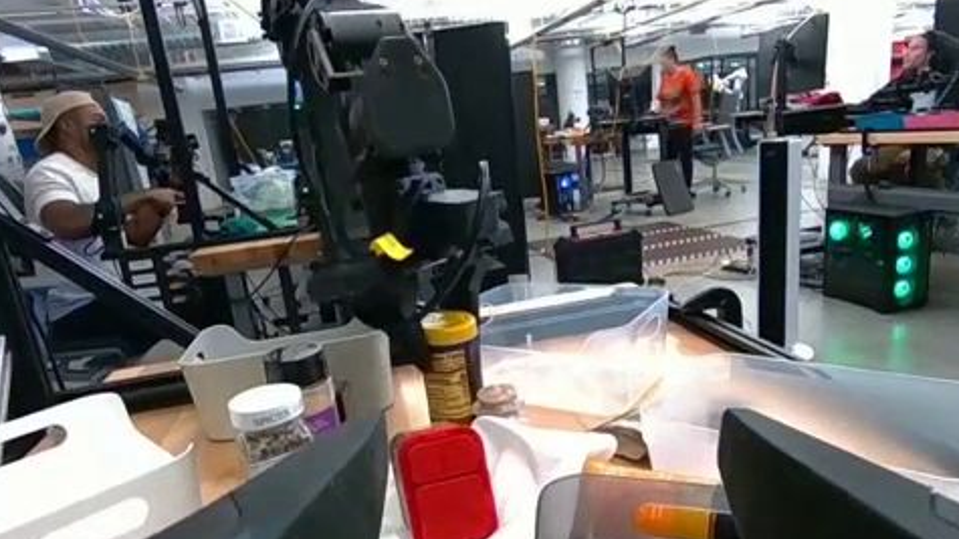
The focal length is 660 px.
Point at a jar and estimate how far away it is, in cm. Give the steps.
Location: (265, 410)
Endpoints: (237, 436), (301, 418)
Span in the image = sqrt((301 - 237)**2 + (436 - 418)**2) = 66 px
Real span ~ 3.9 cm
Depth = focal length * real span / span in the image = 660 * 3.9 / 66 = 39.0 cm
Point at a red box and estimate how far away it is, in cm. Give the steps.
Location: (441, 465)
Endpoints: (403, 500), (489, 478)
Span in the image = sqrt((489 - 403)**2 + (500 - 478)**2) = 89 px
Real span ~ 4.9 cm
Depth = focal length * real span / span in the image = 660 * 4.9 / 89 = 36.3 cm
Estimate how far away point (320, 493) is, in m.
0.07
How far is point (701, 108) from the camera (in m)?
4.93
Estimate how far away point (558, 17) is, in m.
4.85
